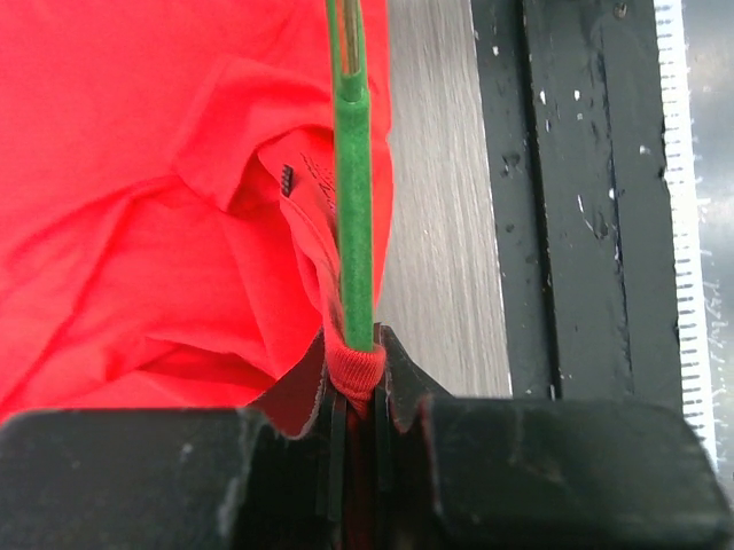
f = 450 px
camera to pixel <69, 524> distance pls Depth: 2.9 centimeters.
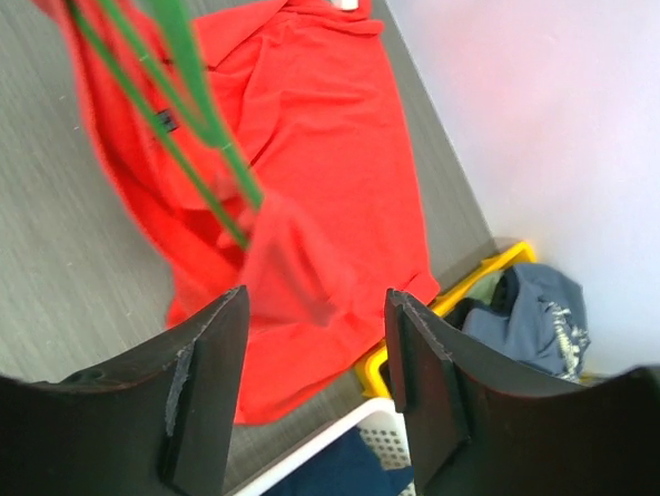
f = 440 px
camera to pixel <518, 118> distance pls Depth: 64.0 centimeters.
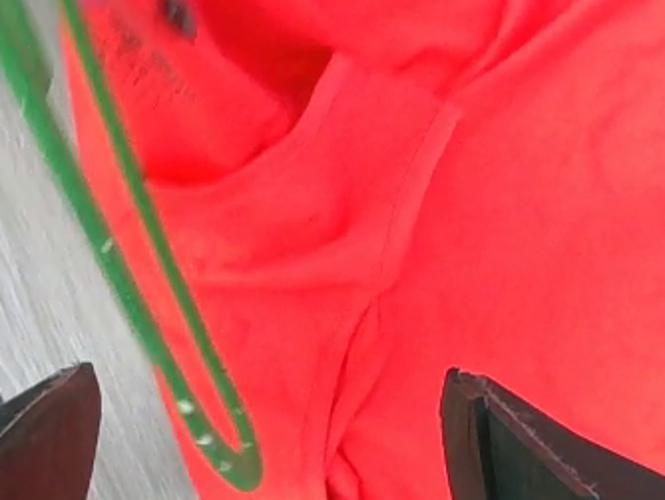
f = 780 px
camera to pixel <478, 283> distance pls Depth: 38.3 centimeters.
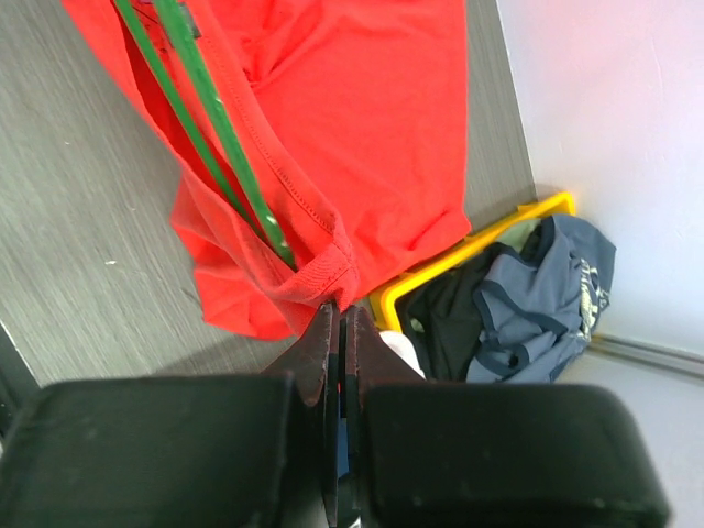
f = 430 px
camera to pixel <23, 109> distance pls Depth: 35.9 centimeters.
